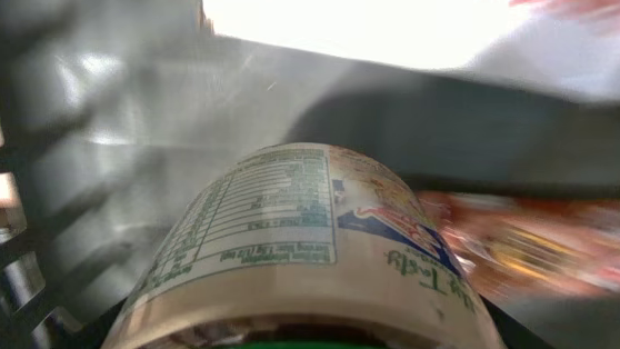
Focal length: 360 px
How much distance lies between the surface at <97, 199> and the surface at <127, 277>, point to point in mm? Answer: 40 mm
How far away does the surface at <127, 277> sit from the point where this was shot in mm? Answer: 161 mm
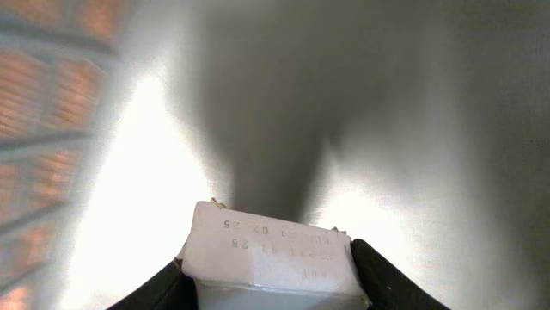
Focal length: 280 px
How much distance lies between the surface at <314, 290> and the surface at <157, 151>, point to point in mm? Answer: 93 mm
How far away does the surface at <196, 282> sit from the point where this was shot in mm? Answer: 71 mm
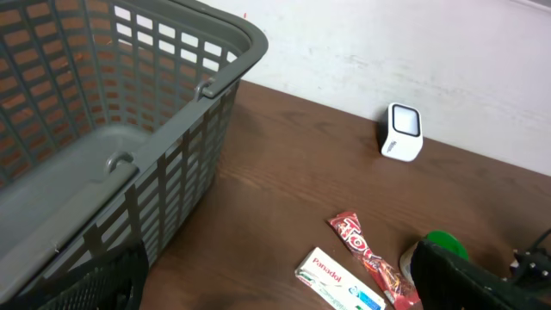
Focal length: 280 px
How much distance lies between the surface at <232, 187> and the surface at <396, 250>, point to point in mm? Answer: 314 mm
How far away does the surface at <206, 68> sit from the point where this was shot in mm? Answer: 379 mm
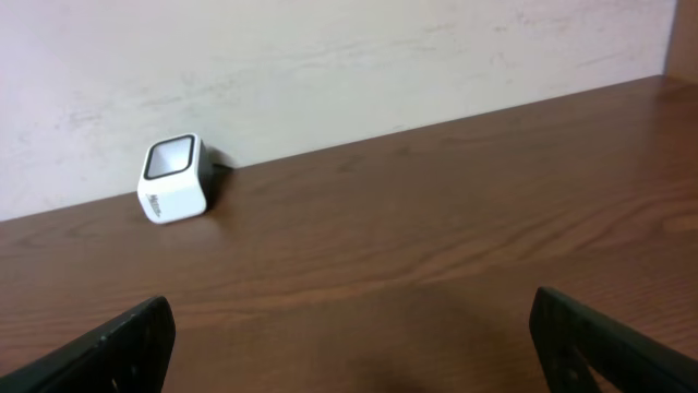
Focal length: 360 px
How much distance lies between the surface at <483, 332> and the surface at <564, 30>, point to point in mm? Answer: 494 mm
How far away does the surface at <307, 259> sit from the point where this was shot in mm? Answer: 376 mm
